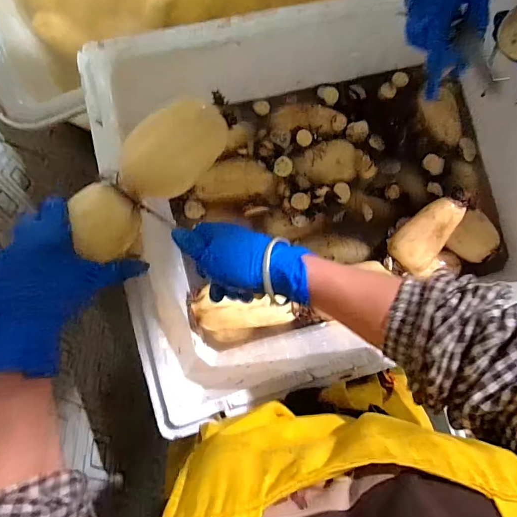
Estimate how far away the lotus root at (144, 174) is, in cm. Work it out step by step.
Edge pixels: (217, 108), (79, 256)
Actual size ~ 20.9 cm
Size in pixels = sqrt((217 - 79)**2 + (256 - 108)**2) = 202 px
Focal length ~ 380 px
Depth = focal length * actual size / size in pixels = 380 * 20.9 / 202 = 39.3 cm
